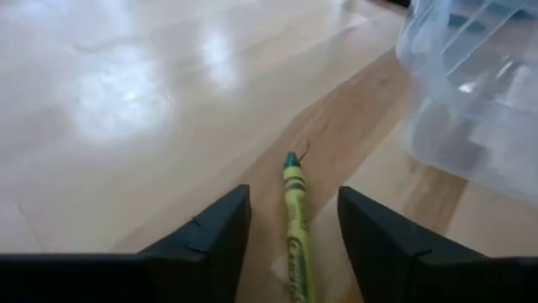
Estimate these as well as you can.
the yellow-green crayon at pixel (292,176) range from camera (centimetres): 11.1
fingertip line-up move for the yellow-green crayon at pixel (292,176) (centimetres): 0.1 to the left / 0.9 up
